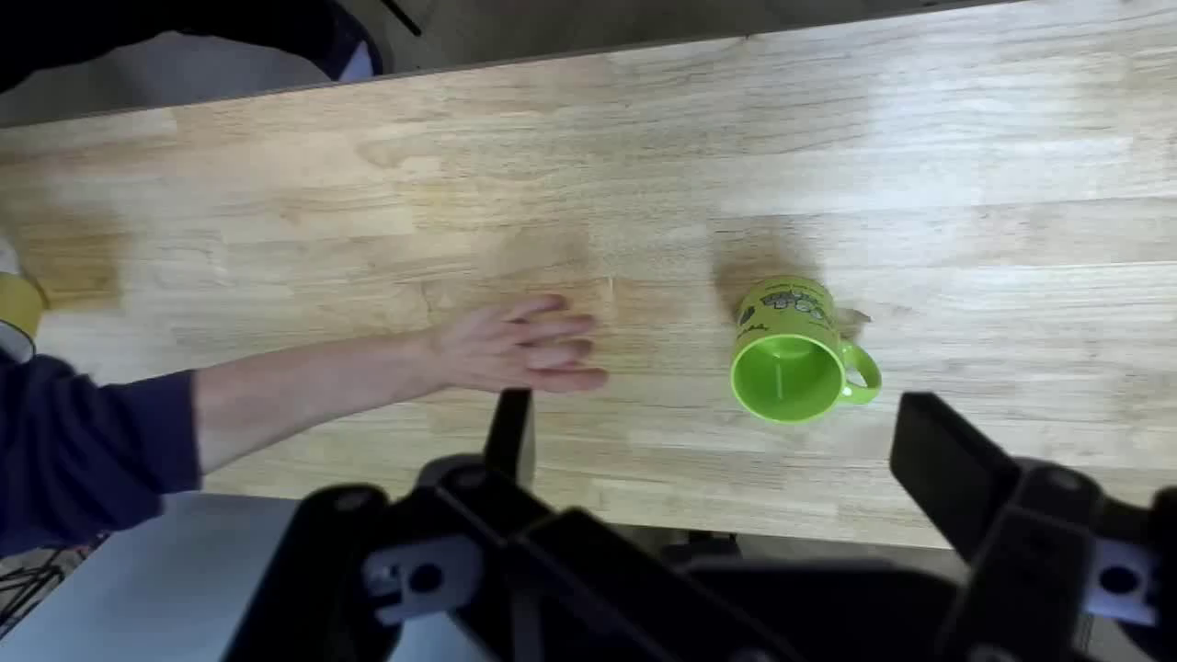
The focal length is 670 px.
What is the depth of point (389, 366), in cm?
52.2
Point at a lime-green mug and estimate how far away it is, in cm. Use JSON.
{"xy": [794, 357], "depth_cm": 59.8}
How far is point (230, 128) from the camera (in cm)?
62.8
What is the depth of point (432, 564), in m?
0.11
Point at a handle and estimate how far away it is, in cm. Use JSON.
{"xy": [856, 393], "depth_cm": 53.2}
